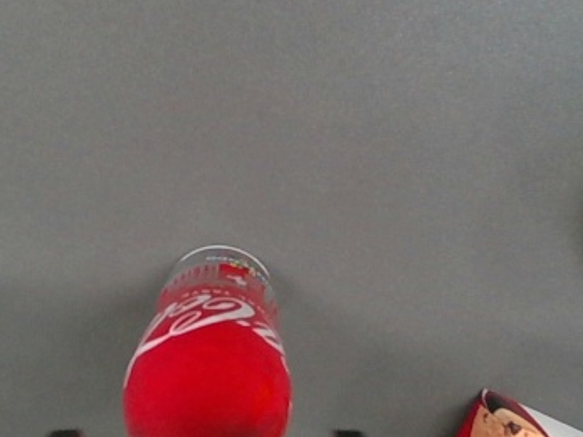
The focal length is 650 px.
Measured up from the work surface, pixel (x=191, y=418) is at 5.4 in.
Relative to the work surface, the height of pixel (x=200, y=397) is 5.1 in.
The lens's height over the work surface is 11.7 in.
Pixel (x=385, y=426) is 0.0 in above the work surface.
